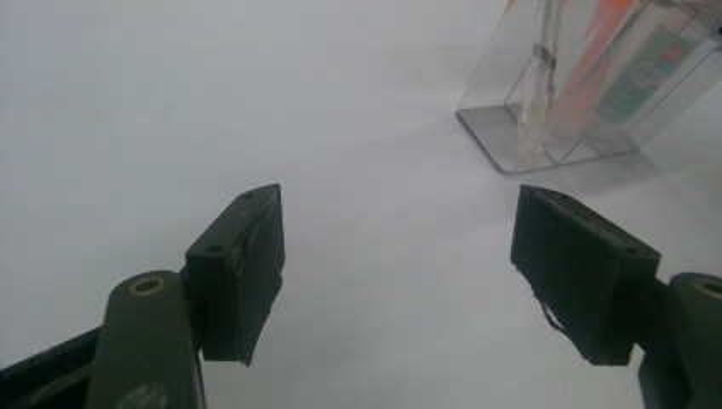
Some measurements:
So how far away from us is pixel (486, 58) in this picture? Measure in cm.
20.8 cm.
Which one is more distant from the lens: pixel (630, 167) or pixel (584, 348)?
Pixel (630, 167).
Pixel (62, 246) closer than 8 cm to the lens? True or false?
False.
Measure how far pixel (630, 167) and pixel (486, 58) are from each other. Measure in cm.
12.8 cm.
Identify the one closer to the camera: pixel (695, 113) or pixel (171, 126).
Pixel (171, 126).
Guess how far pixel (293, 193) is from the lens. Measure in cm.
17.4 cm.
